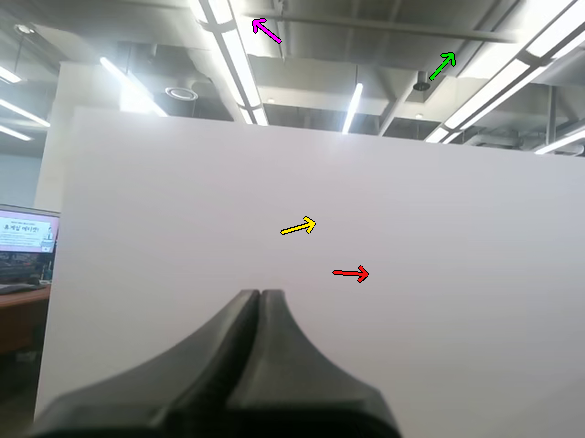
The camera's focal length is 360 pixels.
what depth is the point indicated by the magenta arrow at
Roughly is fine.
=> Approx. 2.3 m
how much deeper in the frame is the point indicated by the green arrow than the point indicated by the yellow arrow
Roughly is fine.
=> Approx. 1.7 m
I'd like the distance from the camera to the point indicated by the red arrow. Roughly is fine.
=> Approx. 0.6 m
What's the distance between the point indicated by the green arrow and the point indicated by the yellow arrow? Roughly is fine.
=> Approx. 2.2 m
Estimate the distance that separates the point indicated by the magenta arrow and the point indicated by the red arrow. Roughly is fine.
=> Approx. 2.2 m
